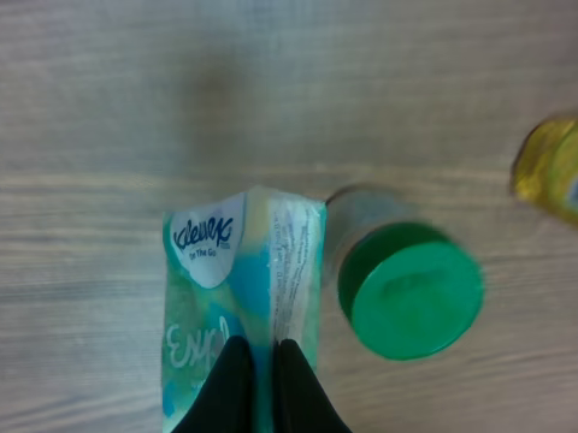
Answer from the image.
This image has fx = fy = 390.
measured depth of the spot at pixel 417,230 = 7.2 inches
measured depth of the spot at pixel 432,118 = 9.2 inches
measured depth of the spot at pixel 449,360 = 12.5 inches
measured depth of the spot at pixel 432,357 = 12.3 inches
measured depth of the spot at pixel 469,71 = 8.9 inches
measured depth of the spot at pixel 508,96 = 9.3 inches
